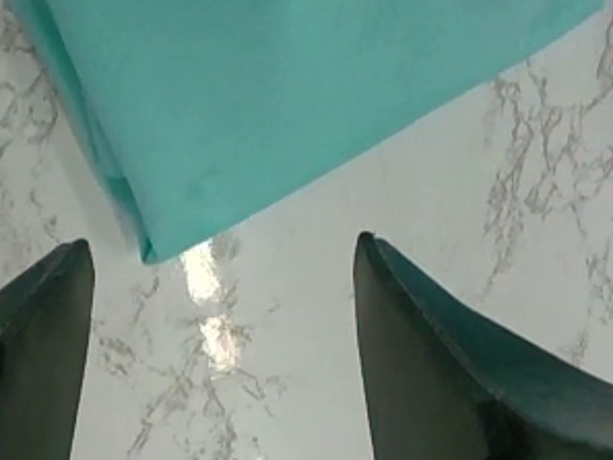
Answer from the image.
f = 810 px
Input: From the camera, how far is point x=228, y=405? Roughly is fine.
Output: Maybe 14 inches.
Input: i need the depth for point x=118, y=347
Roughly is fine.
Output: Estimated at 13 inches.
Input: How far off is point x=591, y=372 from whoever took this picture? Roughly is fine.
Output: Depth: 18 inches.
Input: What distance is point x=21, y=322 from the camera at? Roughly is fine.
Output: Roughly 4 inches from the viewpoint.
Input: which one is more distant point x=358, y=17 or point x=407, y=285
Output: My answer is point x=358, y=17.
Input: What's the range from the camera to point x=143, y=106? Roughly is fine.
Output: 11 inches, roughly.
